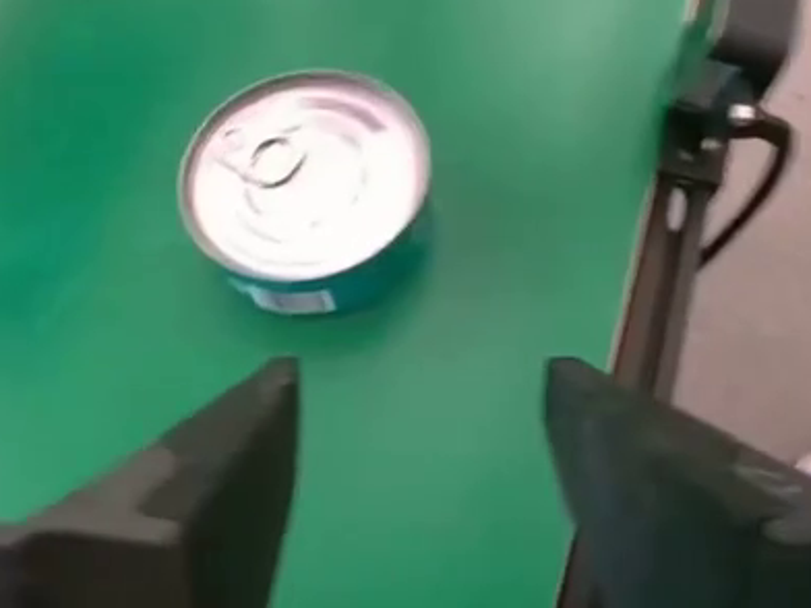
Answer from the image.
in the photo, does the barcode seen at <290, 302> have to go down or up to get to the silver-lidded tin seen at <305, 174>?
Up.
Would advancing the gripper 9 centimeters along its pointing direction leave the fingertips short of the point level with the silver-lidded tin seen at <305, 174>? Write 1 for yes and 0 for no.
1
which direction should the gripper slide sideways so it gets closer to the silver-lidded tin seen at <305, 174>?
Left.
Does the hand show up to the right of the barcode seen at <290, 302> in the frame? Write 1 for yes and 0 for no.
1
